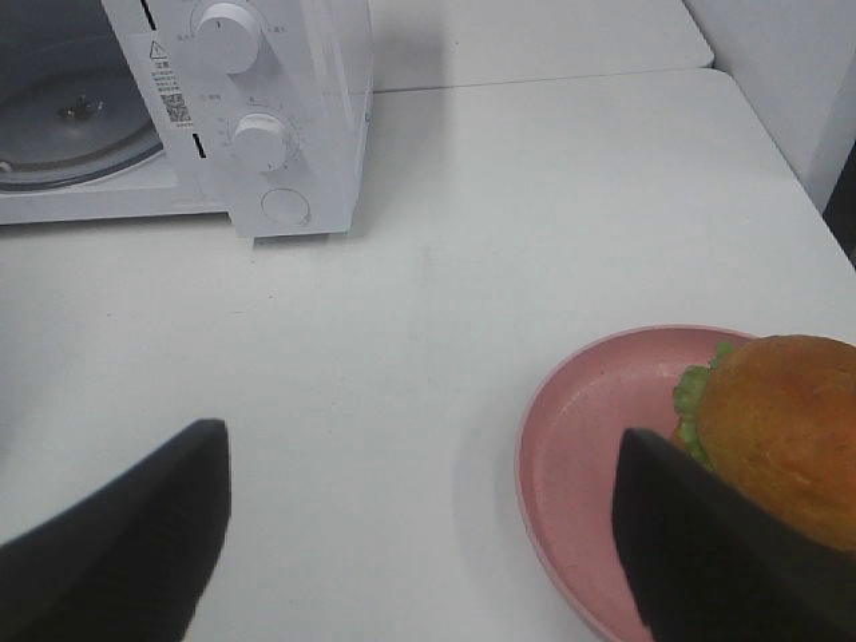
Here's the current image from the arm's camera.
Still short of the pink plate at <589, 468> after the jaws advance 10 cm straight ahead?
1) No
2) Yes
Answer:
2
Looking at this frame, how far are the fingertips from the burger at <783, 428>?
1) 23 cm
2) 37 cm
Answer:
1
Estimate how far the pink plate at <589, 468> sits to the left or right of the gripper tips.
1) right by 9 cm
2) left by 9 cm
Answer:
1
